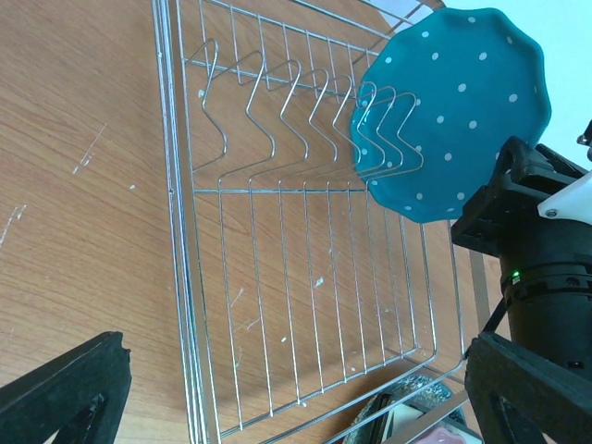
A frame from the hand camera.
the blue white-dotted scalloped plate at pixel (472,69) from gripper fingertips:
33 cm
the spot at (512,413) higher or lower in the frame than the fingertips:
lower
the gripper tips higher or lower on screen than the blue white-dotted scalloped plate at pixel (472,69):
lower
